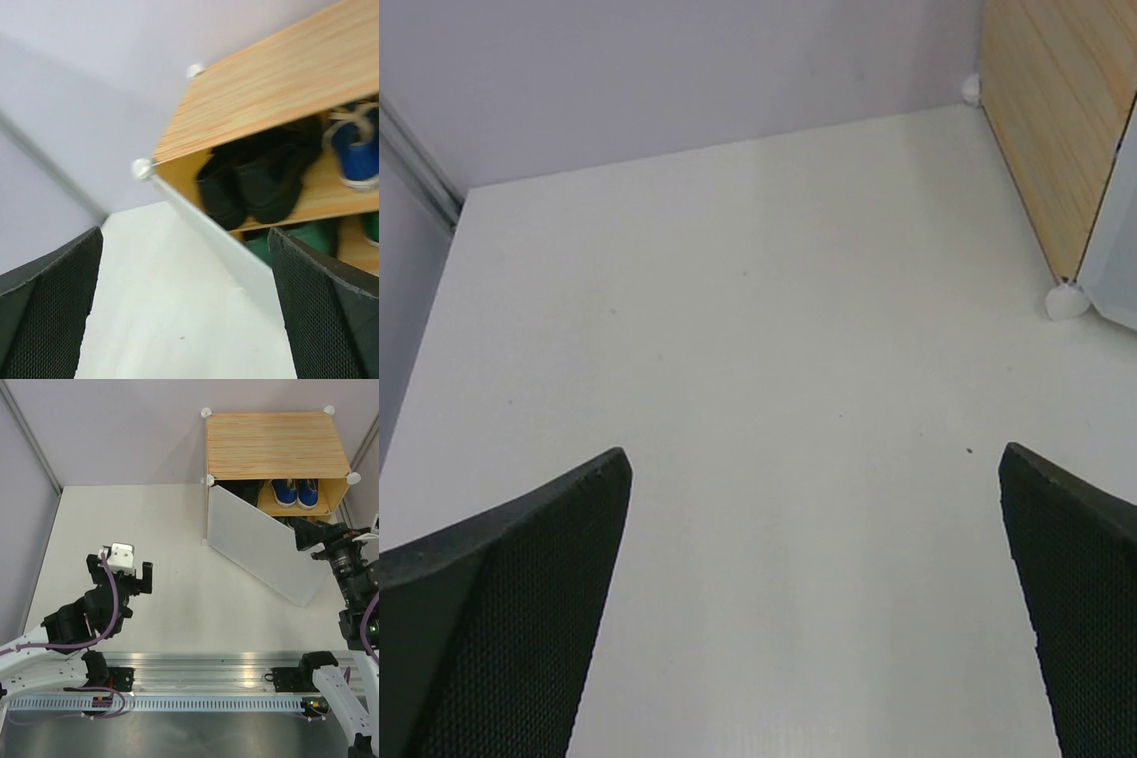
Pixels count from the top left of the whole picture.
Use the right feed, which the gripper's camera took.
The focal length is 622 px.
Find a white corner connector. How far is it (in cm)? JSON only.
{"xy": [1067, 300], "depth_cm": 50.5}
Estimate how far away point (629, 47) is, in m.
0.598
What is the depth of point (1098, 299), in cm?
48.5
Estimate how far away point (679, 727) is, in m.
0.392
